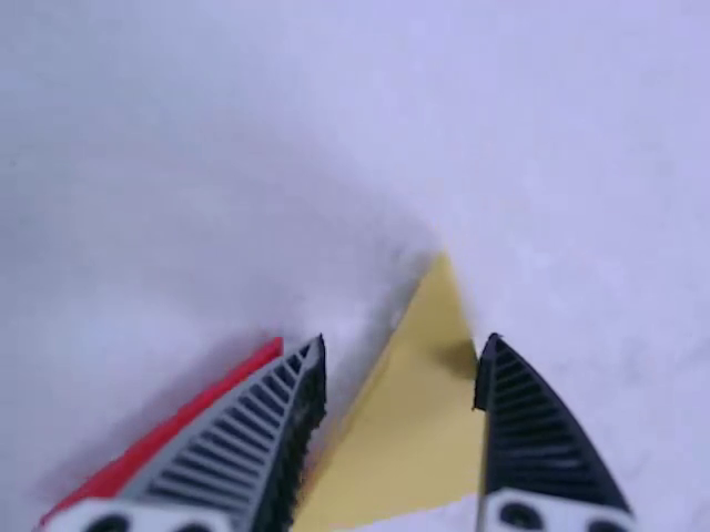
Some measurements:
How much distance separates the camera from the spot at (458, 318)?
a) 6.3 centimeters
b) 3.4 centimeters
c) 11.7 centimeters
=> c
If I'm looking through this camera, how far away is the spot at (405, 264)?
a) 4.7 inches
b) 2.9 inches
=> a
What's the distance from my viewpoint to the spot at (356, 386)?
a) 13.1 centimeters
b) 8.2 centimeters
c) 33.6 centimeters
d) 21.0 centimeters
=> a
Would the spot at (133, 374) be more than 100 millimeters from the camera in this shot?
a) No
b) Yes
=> b
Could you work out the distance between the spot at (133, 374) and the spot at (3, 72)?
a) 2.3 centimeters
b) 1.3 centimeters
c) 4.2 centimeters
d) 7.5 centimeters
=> d
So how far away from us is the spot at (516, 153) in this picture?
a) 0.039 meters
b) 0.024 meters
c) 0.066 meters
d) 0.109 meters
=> d
